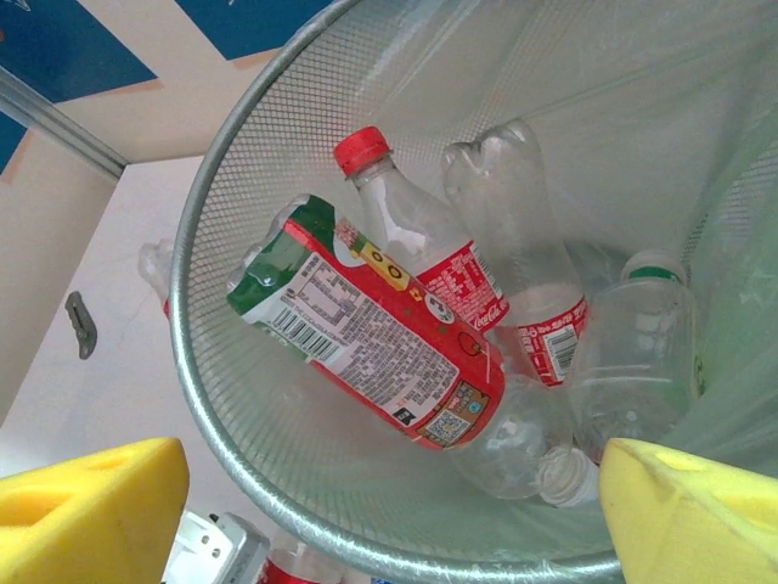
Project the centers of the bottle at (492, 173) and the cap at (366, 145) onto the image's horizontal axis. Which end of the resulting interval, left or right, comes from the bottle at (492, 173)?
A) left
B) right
B) right
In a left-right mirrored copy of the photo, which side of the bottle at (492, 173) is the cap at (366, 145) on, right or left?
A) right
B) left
A) right
